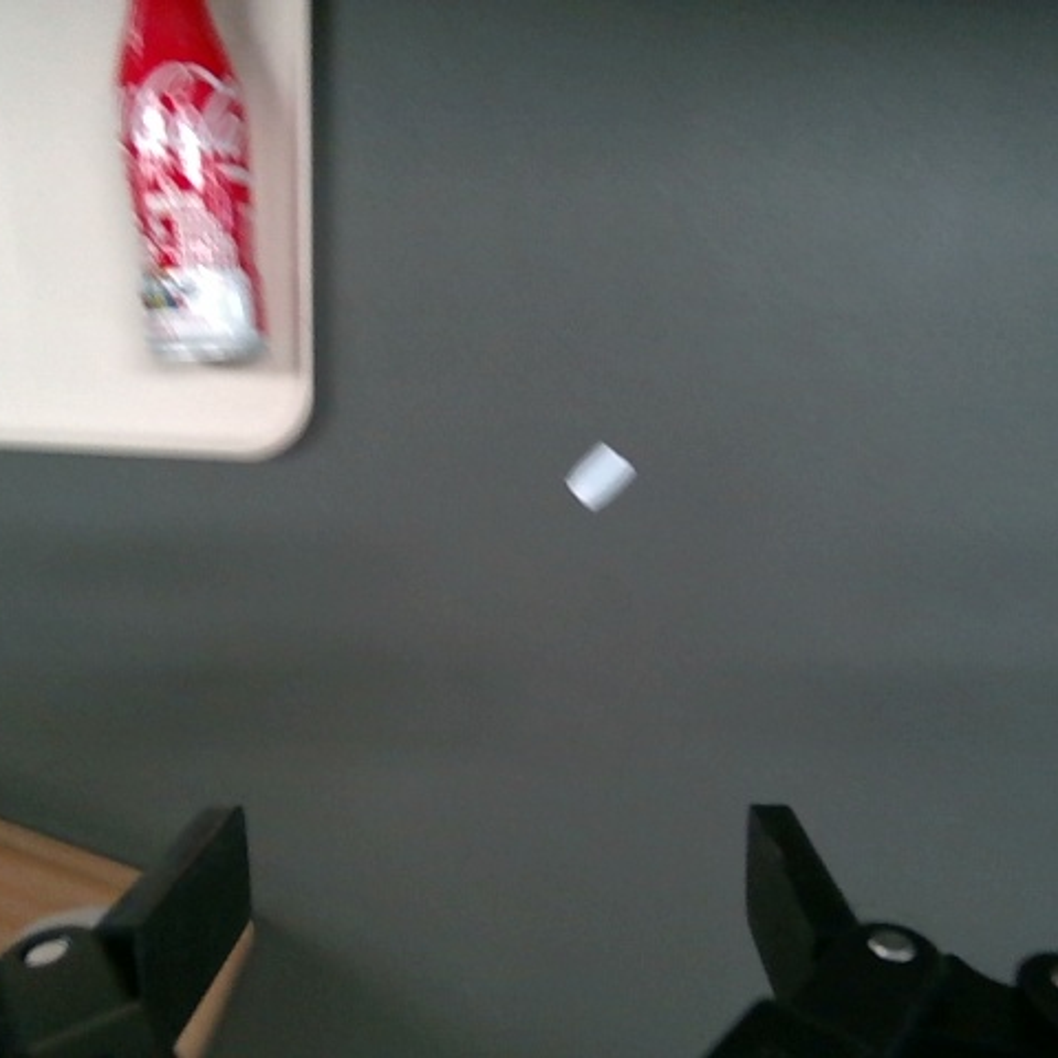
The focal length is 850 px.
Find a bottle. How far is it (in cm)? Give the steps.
Location: (181, 98)
Edges: (132, 185), (250, 175)
Size in pixels = √((250 - 132)² + (185 - 175)²) = 118 px
Physical size ≈ 5.0 cm
Depth = focal length · physical size / size in pixels = 850 · 5.0 / 118 = 36.0 cm
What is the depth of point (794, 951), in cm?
10.8
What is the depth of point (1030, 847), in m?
0.484
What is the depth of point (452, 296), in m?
0.412
